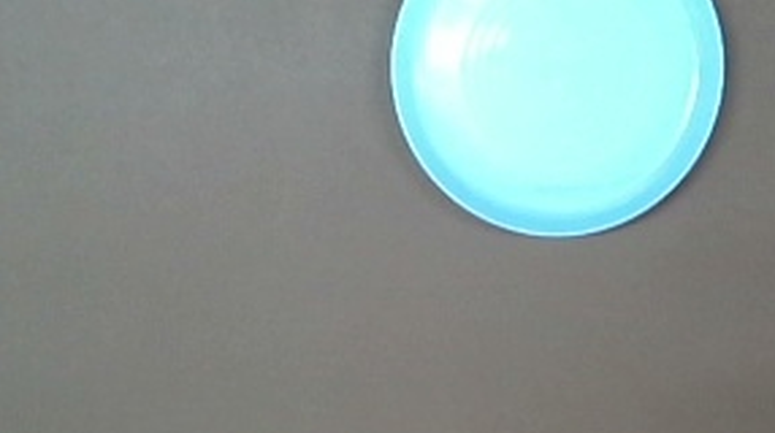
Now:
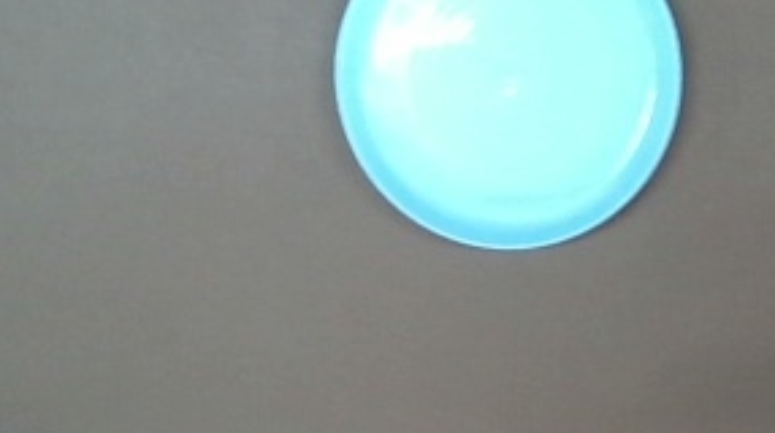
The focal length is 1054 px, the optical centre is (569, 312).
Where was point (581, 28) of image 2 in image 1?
[629, 23]
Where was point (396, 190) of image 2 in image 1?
[446, 177]
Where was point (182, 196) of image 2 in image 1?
[238, 179]
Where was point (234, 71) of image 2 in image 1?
[292, 60]
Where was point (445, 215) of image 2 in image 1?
[493, 202]
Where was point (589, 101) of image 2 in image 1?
[635, 94]
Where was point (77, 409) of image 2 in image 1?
[129, 386]
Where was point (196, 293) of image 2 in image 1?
[248, 274]
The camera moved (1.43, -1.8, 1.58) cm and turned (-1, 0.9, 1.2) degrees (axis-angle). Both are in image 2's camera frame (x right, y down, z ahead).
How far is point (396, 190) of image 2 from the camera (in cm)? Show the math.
In image 1: (446, 177)
Lens distortion: small
Corrected for the turn = (446, 177) rotated by (1, -0.9, -1.2) degrees = (426, 161)
Parallax in x = 426 − 396 = 30 px
Pixels from centre = 426 − 569 = -143 px
Depth = (focal length × move right − pixels from centre × move ahead) / parallax = (1054 × 1.43 − (-143) × 1.58) / 30 = (1507.22 − (-225.94)) / 30 = 1733.16 / 30 = 57.8 cm
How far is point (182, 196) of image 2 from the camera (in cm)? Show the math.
In image 1: (238, 179)
Lens distortion: small
Corrected for the turn = (238, 179) rotated by (1, -0.9, -1.2) degrees = (216, 167)
Parallax in x = 216 − 182 = 34 px
Pixels from centre = 216 − 569 = -353 px
Depth = (focal length × move right − pixels from centre × move ahead) / parallax = (1054 × 1.43 − (-353) × 1.58) / 34 = (1507.22 − (-557.74)) / 34 = 2064.96 / 34 = 60.7 cm
